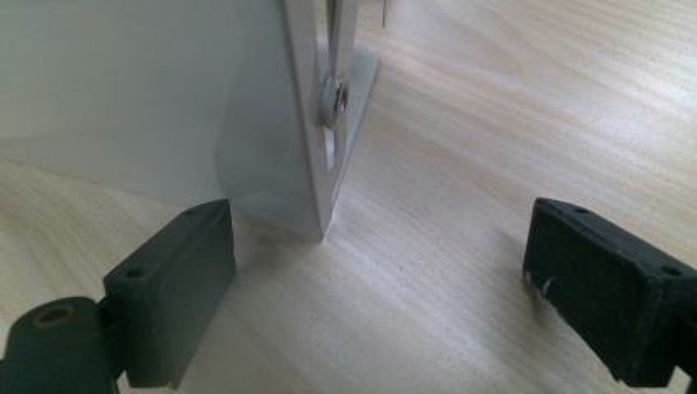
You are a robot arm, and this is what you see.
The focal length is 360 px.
Report the point-to-point distance between pixel <313, 350> and pixel <132, 376>. Report lengths in millimetres. Tell me briefly.

Roughly 44 millimetres in a straight line.

If I'm looking through this camera, how far away is pixel <645, 143>? Report lengths in millimetres. Tell me briefly.

Pixel <645, 143> sits about 124 millimetres away.

how far is pixel <17, 128> from pixel <375, 140> in real life
Report lengths in millimetres. Tell me briefly.

About 100 millimetres, straight-line.

Along the viewing direction, how far away is pixel <17, 128>? Report lengths in millimetres. Tell me briefly.

I'd say 90 millimetres.

Of the two, pixel <375, 140> and pixel <132, 376>, which one is farther back? Tell me briefly.

Probably pixel <375, 140>.

Going by depth from the camera, is pixel <313, 350> the nearer one relative to pixel <581, 191>? (yes/no)

Yes

